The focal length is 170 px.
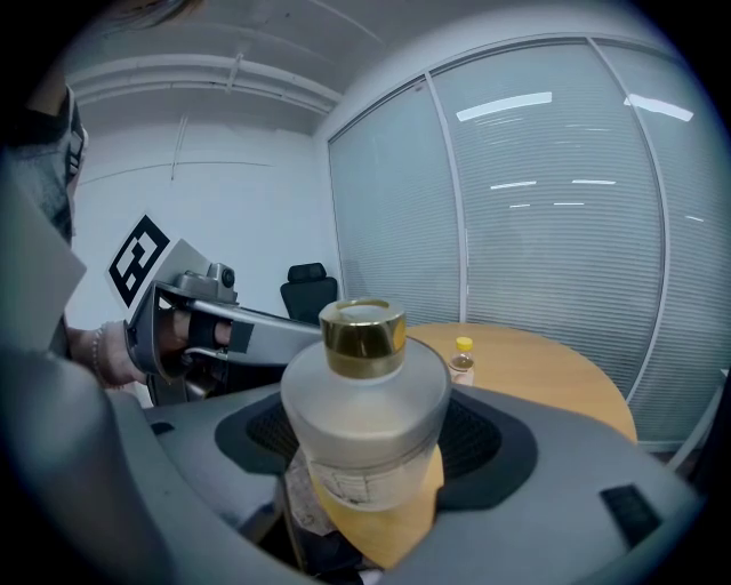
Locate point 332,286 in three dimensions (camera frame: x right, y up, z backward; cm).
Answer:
(-32.9, 9.3, -160.5)

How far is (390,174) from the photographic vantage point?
3.437 ft

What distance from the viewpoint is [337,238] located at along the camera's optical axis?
1.561 metres

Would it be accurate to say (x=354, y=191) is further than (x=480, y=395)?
Yes

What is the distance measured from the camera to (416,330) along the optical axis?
0.880m

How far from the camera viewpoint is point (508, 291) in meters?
0.733

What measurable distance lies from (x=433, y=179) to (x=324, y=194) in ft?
3.573

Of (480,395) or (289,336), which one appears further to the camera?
(289,336)

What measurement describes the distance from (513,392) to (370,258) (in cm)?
119.9

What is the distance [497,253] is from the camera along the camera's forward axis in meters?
0.741

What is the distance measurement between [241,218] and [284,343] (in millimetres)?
1651

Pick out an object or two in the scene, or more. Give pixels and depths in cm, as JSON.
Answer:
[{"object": "bottle", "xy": [462, 359], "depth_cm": 36.9}, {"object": "container", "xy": [366, 422], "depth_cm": 5.0}]

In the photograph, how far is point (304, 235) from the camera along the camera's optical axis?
5.126ft

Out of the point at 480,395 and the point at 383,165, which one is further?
the point at 383,165

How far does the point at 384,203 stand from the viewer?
3.746 feet

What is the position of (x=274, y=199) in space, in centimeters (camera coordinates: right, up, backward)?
(-85.5, 89.1, -134.6)

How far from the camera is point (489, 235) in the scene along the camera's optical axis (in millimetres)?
749

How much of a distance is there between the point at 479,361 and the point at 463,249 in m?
0.596
